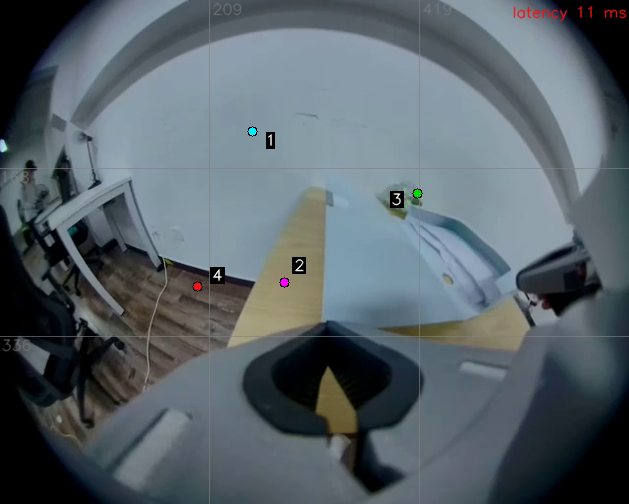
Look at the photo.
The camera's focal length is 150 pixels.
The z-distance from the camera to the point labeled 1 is 0.413 metres.
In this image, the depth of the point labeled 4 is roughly 0.917 metres.
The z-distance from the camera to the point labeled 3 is 0.505 metres.
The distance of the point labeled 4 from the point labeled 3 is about 1.458 metres.
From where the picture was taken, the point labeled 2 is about 0.205 metres away.
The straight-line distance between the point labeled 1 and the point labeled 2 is 0.543 metres.
